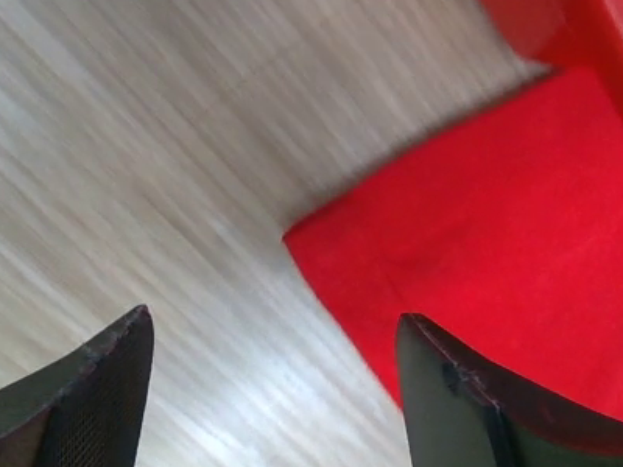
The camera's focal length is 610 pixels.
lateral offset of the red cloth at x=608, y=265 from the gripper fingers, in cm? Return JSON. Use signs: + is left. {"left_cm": -11.1}
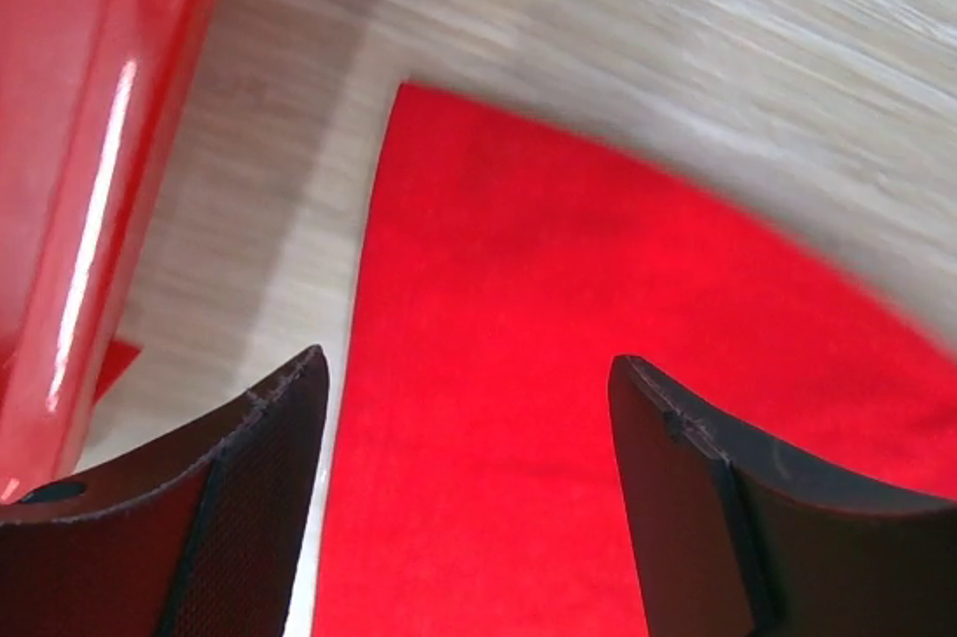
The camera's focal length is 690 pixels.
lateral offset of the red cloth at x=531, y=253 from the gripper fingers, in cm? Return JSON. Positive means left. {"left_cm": -1.8}
